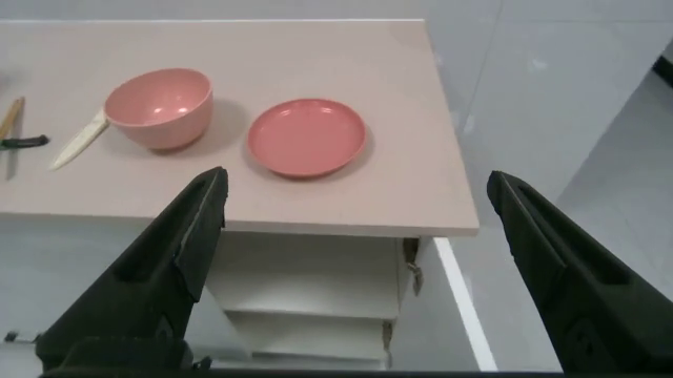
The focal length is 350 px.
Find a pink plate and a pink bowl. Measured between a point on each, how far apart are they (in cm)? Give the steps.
Pink plate: pixel (306, 137), depth ≈ 52.8 cm
Pink bowl: pixel (160, 107), depth ≈ 54.7 cm
Gap across the image ≈ 23.9 cm
Depth gap = 54.7 - 52.8 = 1.9 cm
Distance = √(gap across the image² + depth gap²) = √(23.9² + 1.9²) = 24.0 cm
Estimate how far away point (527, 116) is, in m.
1.004
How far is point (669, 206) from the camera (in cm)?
132.5
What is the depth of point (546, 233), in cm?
9.1
